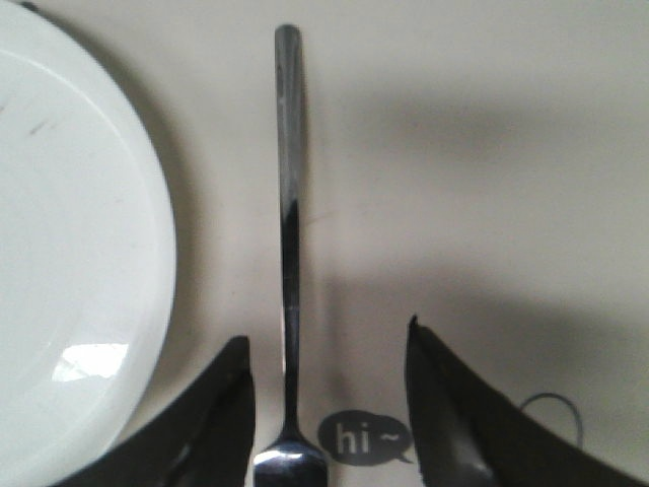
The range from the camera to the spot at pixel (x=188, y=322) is 175 millimeters.
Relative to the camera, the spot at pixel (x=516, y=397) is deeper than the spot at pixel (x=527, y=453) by 105 millimeters.
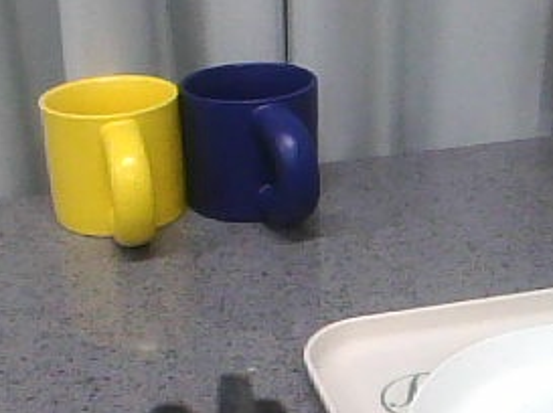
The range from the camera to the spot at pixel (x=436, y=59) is 720 millimeters.
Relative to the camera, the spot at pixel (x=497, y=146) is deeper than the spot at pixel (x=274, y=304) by 205 millimeters.
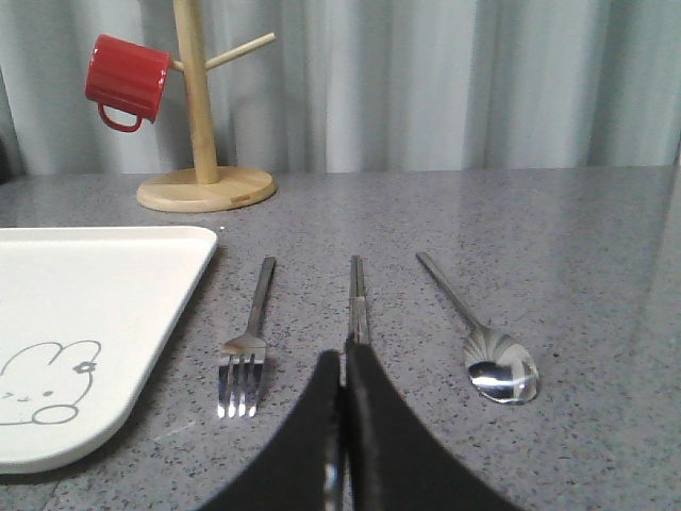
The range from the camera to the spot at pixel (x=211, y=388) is 271 millimeters.
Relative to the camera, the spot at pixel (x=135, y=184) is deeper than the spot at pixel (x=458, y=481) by 556 millimeters.
